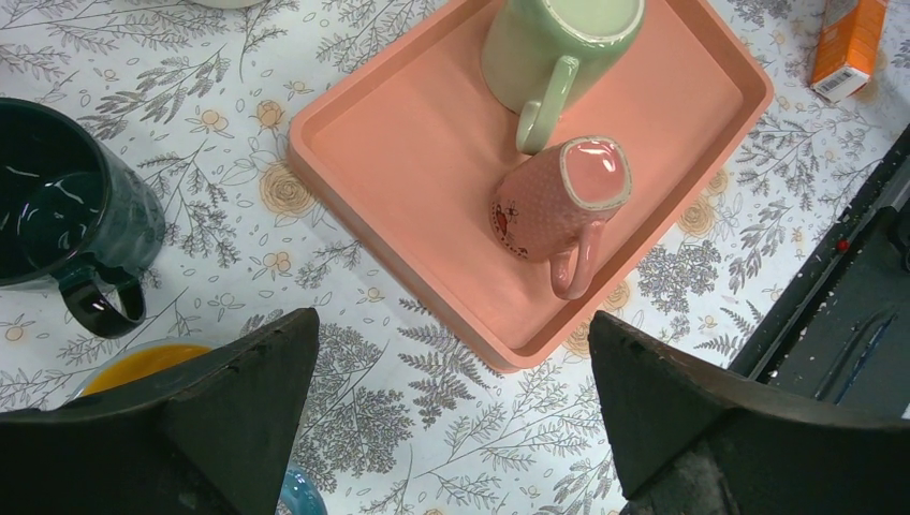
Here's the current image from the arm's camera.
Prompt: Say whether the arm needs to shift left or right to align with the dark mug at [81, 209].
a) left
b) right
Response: a

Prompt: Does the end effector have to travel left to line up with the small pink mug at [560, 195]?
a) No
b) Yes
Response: a

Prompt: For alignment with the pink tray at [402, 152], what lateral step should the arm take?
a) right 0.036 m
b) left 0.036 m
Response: b

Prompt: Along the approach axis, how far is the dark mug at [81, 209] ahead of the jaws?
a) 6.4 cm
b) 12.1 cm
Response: b

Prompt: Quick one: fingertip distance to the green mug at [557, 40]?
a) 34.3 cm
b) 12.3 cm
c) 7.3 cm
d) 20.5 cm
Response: d

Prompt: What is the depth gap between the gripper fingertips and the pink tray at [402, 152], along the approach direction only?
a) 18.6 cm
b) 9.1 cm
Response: a

